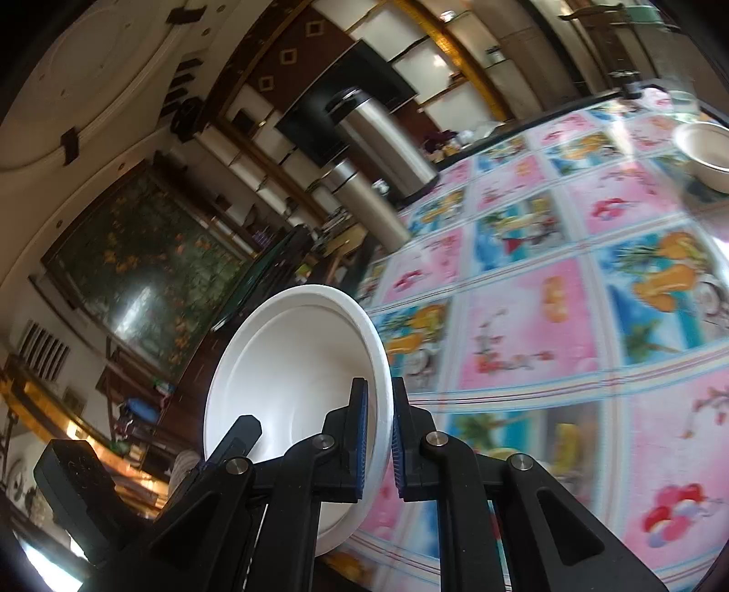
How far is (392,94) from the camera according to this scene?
1.75m

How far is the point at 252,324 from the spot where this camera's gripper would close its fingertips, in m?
0.10

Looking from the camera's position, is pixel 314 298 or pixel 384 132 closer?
pixel 314 298

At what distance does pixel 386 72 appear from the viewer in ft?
5.24

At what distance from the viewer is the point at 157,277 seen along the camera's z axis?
238.9cm

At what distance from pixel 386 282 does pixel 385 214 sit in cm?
12.4

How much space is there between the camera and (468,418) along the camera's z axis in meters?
0.21

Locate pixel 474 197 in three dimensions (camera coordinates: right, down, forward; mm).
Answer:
(174, -195, 425)

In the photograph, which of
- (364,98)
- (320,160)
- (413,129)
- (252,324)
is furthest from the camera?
(320,160)

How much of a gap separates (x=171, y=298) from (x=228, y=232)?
3.768ft

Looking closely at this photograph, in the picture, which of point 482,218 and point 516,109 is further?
point 516,109

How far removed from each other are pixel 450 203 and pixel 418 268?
169 millimetres

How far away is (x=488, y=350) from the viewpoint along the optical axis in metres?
0.24

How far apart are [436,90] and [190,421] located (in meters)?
3.69

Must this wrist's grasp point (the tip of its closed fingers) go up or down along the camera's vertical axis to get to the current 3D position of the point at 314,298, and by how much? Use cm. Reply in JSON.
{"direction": "up", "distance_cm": 4.4}

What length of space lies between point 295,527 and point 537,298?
0.839 feet

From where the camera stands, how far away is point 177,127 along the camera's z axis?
213.5 cm

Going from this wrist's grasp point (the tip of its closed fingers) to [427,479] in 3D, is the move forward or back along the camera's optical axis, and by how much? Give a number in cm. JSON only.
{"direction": "back", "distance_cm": 6.1}

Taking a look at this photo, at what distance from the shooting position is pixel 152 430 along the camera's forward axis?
1.10m

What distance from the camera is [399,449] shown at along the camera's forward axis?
0.08 metres

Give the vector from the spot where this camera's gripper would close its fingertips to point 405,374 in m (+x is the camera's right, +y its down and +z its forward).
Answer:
(0.035, 0.028, 0.163)

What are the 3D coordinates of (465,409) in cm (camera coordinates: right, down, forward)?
(7.8, 8.0, 21.5)

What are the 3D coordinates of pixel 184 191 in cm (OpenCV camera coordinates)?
(-239.5, -155.8, 274.3)

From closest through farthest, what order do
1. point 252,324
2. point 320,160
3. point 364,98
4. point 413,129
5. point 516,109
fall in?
point 252,324
point 364,98
point 516,109
point 413,129
point 320,160

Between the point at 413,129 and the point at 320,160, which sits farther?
the point at 320,160

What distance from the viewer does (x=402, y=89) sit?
66.97 inches

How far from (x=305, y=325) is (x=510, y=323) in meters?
0.18
